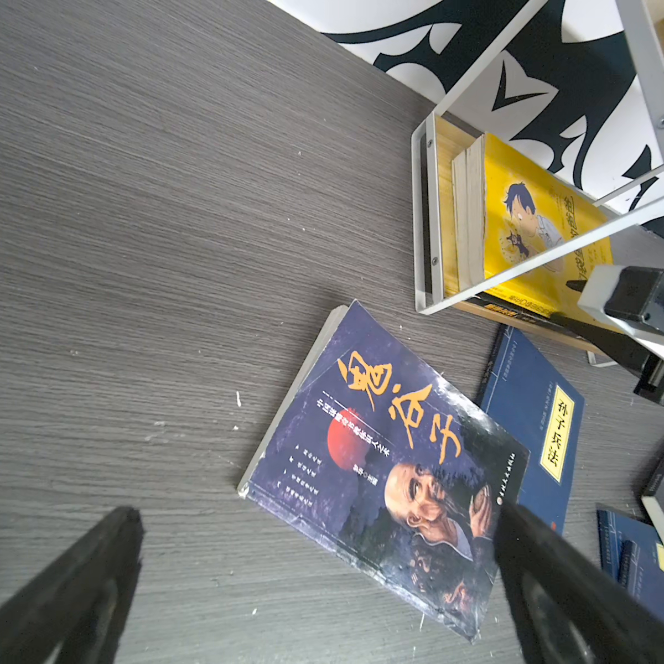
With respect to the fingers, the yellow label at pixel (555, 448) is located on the right.
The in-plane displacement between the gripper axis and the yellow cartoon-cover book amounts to 21 cm right and 1 cm up.
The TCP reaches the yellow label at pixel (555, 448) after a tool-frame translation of 25 cm right, 19 cm down and 22 cm forward.
